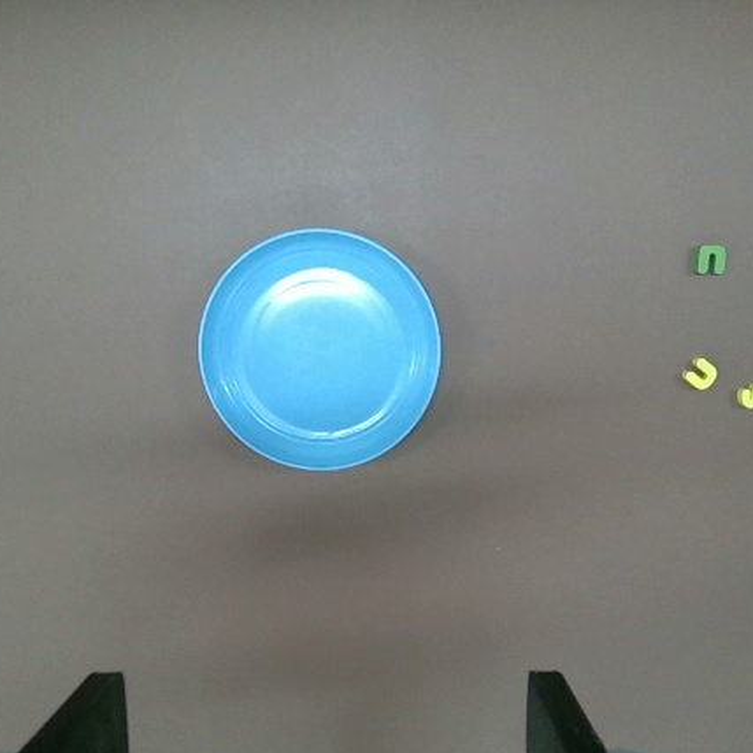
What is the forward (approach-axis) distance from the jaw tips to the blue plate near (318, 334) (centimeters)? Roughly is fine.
Approximately 42 cm.
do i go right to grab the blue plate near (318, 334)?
No.
